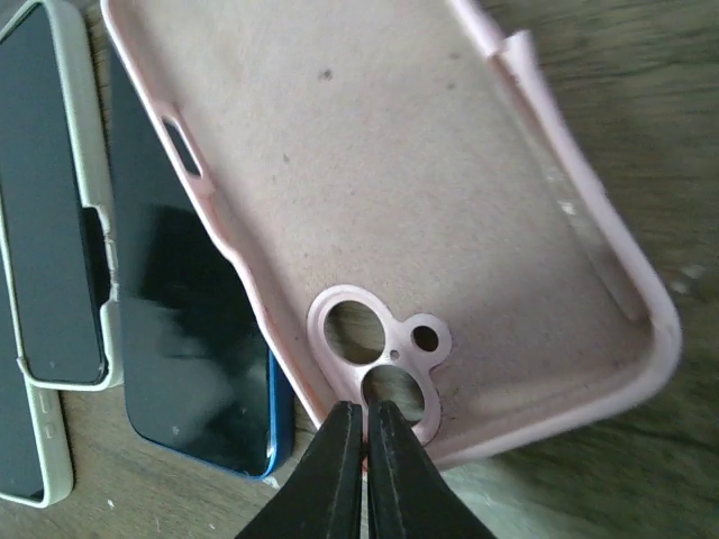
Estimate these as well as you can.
Please report the distance between the lens and the spot at (162, 472). I need it in inches. Answer: 6.6 inches or so.
How far does the spot at (290, 58) lie from the point of view of this shot in inches? Answer: 4.0 inches or so.
The spot at (221, 449) vs the spot at (51, 258): is the first one farther from the camera? Answer yes or no. Answer: no
what depth is the spot at (44, 58) at
I need it in inches. Answer: The spot at (44, 58) sits about 6.5 inches away.
Distance from the spot at (378, 128) to the spot at (162, 472) in inches? Answer: About 6.0 inches, straight-line.
The spot at (378, 128) — depth in inches? Answer: It's about 3.7 inches away.
